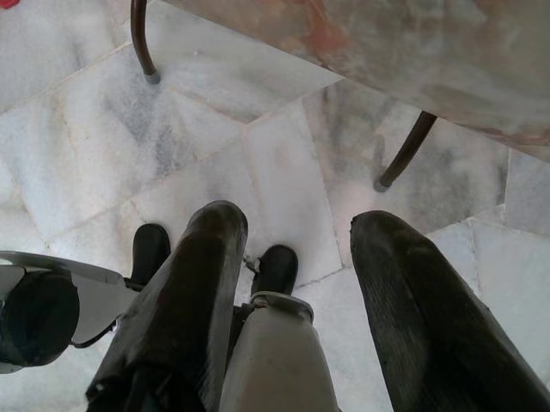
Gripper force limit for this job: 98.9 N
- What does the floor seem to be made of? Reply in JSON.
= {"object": "floor", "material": "marble"}
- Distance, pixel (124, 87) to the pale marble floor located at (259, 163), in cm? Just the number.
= 30.4
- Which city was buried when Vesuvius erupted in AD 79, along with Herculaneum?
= Pompeii was buried along with Herculaneum in that eruption.
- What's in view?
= Gripper fingers, stone-like tabletop, curved metal legs, tiled floor
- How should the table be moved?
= Slowly, supporting its heavy-looking top
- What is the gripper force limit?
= The gripper force limit is 98.9 N.
